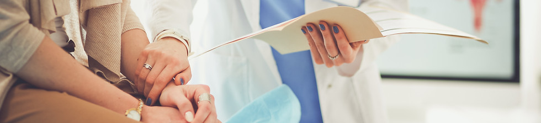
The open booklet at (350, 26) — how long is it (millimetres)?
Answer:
400
